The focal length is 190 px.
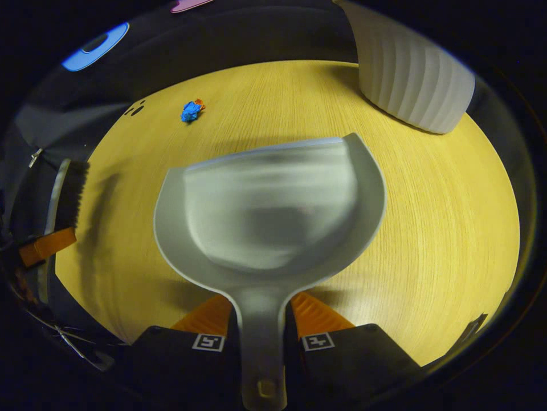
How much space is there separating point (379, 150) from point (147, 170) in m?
0.305

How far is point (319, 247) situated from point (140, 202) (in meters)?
0.220

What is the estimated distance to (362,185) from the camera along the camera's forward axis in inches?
5.67

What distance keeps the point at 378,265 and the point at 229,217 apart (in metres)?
0.139

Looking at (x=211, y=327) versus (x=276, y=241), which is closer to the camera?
(x=211, y=327)

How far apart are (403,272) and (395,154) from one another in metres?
0.139

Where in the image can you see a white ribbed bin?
[412,80]

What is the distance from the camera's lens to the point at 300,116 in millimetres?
209

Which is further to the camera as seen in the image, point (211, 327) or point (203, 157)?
point (203, 157)

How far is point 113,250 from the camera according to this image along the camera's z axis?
0.551ft

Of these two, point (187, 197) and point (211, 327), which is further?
point (187, 197)

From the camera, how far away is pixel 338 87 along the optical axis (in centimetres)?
23.7

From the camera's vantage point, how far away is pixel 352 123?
193 mm

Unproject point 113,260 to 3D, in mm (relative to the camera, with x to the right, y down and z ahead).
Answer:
(-214, 82, 162)

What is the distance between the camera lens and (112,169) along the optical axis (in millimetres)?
243

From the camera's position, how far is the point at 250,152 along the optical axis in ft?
0.574

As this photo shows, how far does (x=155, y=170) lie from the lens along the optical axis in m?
0.209

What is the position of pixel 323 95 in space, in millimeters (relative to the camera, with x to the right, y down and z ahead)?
(82, -194, 227)
